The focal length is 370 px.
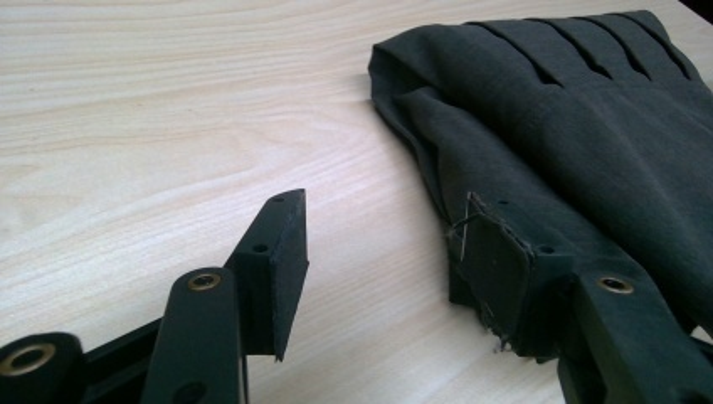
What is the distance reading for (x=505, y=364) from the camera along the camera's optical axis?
152 millimetres

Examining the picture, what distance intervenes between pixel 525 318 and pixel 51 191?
0.175 meters

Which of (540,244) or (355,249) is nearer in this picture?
(540,244)

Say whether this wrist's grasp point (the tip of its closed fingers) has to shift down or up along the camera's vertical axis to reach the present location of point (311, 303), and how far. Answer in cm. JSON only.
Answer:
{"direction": "down", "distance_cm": 3.3}

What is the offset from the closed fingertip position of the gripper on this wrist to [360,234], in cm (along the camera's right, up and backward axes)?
(-0.8, -0.8, -5.6)

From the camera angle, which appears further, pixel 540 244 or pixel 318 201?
pixel 318 201

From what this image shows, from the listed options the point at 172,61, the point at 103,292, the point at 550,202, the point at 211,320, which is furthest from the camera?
the point at 172,61

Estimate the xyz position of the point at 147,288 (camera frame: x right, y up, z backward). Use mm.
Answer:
(-78, -32, -134)

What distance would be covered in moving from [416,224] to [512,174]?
0.163 feet

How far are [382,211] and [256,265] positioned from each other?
0.364 ft

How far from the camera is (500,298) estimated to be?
82 mm

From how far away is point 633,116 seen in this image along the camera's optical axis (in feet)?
0.603

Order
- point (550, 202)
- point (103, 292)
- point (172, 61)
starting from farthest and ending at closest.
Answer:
point (172, 61)
point (550, 202)
point (103, 292)

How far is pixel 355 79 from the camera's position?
229mm

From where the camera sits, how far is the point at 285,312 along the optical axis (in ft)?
0.268

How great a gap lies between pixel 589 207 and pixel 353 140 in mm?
116

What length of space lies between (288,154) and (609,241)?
14.8cm

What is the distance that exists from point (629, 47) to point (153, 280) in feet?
0.947

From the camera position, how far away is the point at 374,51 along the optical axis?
0.209 metres

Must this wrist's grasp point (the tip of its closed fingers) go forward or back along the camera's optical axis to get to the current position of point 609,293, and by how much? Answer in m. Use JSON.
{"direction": "back", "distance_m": 0.049}

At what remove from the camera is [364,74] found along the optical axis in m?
0.233

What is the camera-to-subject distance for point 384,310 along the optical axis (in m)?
0.152

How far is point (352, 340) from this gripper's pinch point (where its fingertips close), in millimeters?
56

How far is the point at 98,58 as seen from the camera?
18.8 cm

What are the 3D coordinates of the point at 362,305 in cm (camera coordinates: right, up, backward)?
(0.2, -4.3, -15.1)

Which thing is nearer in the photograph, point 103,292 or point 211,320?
point 211,320

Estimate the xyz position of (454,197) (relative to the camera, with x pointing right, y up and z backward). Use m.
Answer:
(0.045, 0.002, -0.169)
